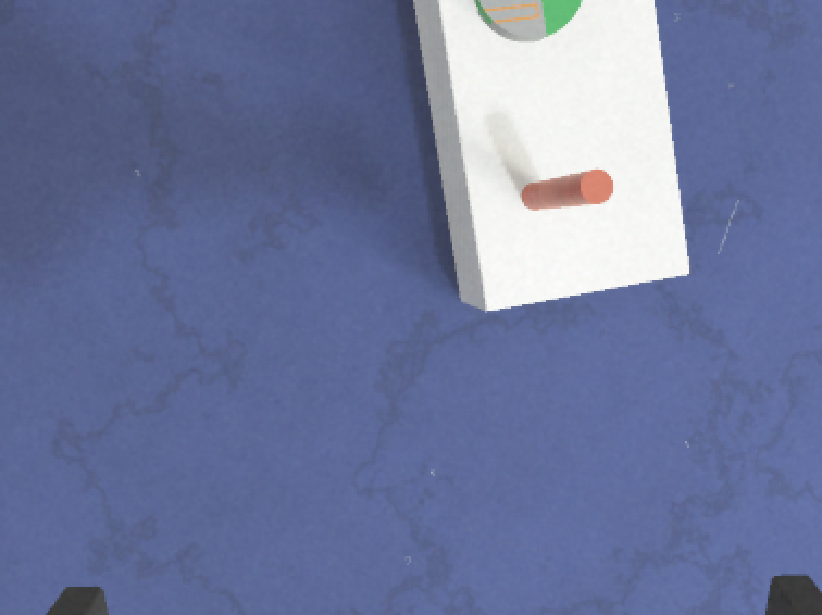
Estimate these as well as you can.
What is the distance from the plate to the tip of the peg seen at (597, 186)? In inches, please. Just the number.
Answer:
2.1
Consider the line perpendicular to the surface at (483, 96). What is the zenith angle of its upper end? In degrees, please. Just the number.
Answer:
0
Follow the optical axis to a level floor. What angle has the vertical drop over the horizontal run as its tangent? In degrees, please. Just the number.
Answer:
80
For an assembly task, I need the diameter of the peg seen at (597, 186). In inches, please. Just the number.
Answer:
0.4
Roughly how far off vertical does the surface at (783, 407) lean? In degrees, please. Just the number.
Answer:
90
